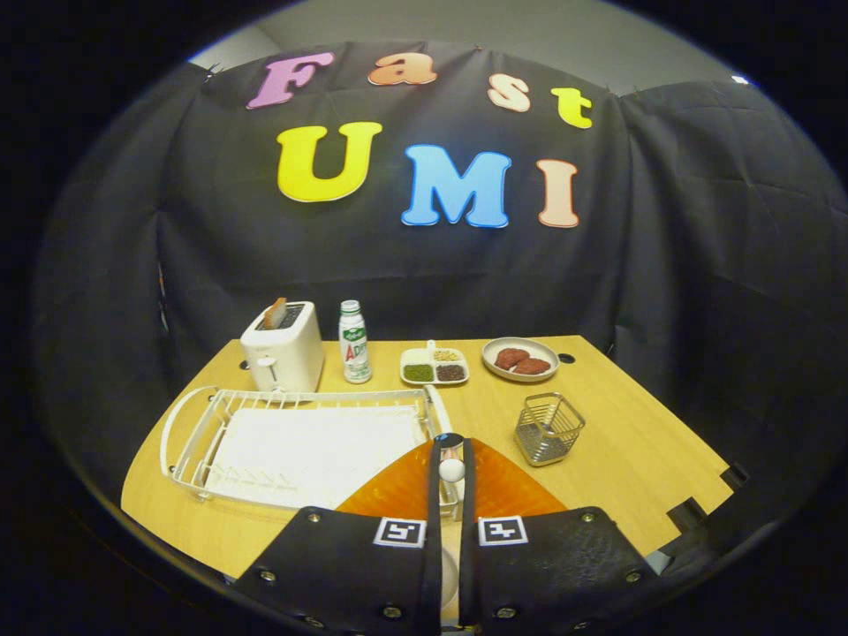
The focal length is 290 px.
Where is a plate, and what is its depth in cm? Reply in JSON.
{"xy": [538, 350], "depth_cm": 73.6}
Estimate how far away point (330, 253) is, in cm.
76.8
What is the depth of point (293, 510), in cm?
25.8
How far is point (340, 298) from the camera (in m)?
0.824
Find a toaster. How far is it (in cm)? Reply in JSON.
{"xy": [283, 345], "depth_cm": 42.2}
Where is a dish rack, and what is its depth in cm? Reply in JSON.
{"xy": [416, 403], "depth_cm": 50.6}
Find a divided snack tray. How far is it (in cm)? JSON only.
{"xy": [427, 356], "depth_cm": 68.5}
